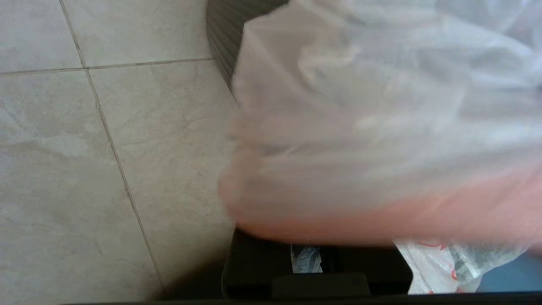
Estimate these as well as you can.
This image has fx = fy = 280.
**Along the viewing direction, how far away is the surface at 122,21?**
Estimated at 27.9 cm.

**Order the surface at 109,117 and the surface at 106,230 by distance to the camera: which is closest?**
The surface at 109,117, I think.

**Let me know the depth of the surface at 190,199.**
43.6 cm.

